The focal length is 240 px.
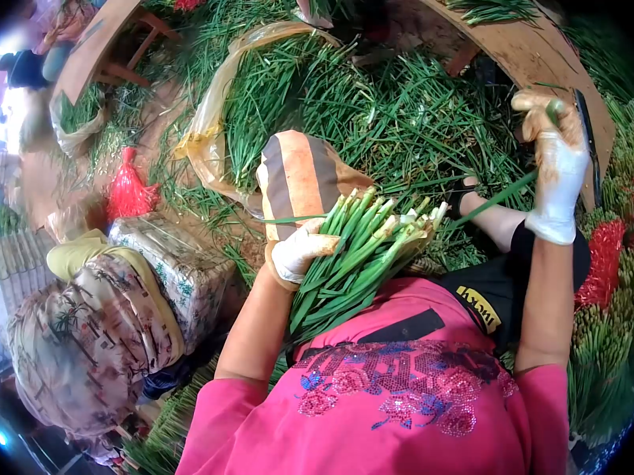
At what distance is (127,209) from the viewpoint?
84.1cm

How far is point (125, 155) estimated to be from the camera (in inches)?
32.10

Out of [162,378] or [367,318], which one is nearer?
[367,318]

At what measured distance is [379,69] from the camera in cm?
64.4

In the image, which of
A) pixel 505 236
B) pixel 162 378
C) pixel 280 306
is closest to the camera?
pixel 280 306

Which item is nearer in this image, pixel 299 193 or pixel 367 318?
pixel 367 318

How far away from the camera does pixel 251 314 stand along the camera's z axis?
31.1 cm

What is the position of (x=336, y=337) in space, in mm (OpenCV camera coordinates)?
(26, 133, 305)

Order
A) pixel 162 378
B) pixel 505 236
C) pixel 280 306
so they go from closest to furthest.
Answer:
pixel 280 306 < pixel 505 236 < pixel 162 378

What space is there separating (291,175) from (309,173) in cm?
2.7

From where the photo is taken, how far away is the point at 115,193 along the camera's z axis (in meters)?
0.84

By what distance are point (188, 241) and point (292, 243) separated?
0.67 metres

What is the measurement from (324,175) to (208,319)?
0.67 m

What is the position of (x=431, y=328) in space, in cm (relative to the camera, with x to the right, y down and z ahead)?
(13.7, 10.8, 25.5)

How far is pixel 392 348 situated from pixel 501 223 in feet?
1.35

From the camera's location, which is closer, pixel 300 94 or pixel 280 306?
pixel 280 306

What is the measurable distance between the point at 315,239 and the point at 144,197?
0.95 metres

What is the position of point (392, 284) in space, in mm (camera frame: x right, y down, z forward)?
(111, 69, 342)

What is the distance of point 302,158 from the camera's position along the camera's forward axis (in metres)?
0.35

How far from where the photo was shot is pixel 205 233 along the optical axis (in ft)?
2.82

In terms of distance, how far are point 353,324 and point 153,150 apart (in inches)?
41.03

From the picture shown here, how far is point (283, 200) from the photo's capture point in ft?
1.20

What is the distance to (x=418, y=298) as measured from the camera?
30.8cm
